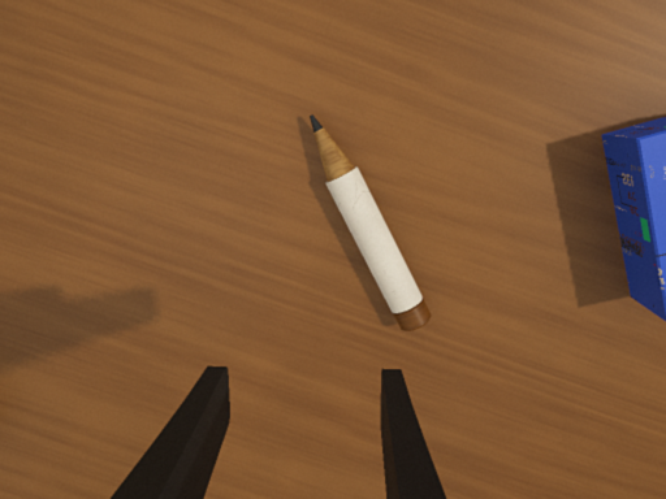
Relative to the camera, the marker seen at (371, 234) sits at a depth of 23.9cm.
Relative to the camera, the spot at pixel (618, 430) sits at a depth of 27.2cm.
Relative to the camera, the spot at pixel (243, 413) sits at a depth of 27.9cm.
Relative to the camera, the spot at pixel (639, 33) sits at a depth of 23.0cm.
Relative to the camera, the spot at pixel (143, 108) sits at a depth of 24.6cm.
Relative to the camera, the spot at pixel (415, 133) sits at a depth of 24.3cm.
